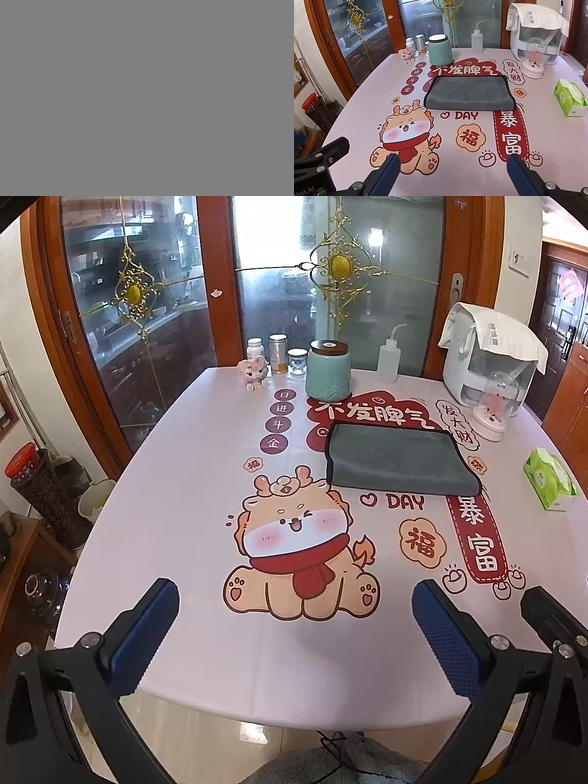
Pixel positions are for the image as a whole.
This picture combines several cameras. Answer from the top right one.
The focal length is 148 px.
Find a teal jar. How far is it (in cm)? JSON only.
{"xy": [440, 50], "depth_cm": 61.3}
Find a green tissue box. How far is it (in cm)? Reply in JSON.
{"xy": [571, 98], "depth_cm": 37.7}
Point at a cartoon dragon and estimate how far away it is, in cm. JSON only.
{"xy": [407, 136], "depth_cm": 42.2}
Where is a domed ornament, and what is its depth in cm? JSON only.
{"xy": [534, 61], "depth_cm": 54.0}
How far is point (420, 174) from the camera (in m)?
0.34
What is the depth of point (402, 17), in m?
0.73
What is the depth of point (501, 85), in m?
0.53
